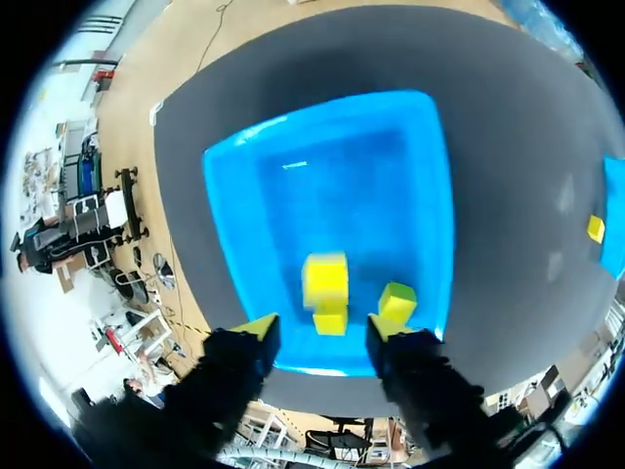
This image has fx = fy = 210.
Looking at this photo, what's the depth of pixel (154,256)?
127.0 cm
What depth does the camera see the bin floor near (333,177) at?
18.6 cm
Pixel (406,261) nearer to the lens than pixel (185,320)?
Yep
